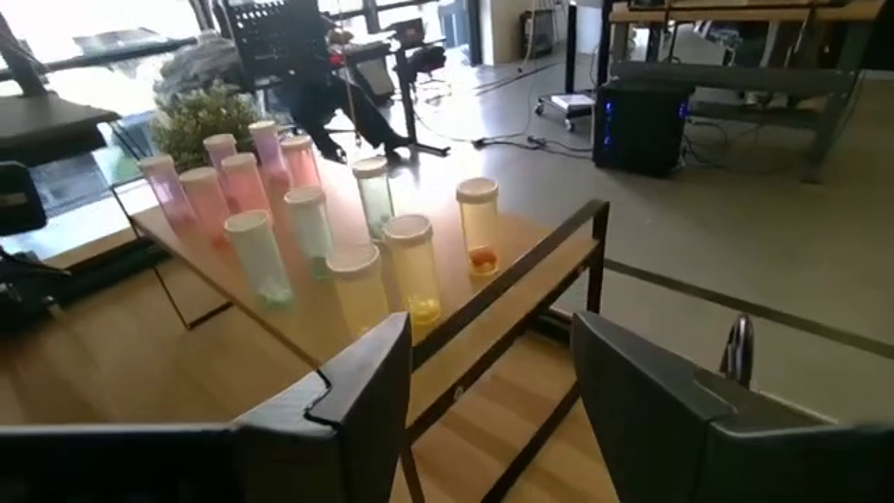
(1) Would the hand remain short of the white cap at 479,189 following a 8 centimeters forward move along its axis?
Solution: yes
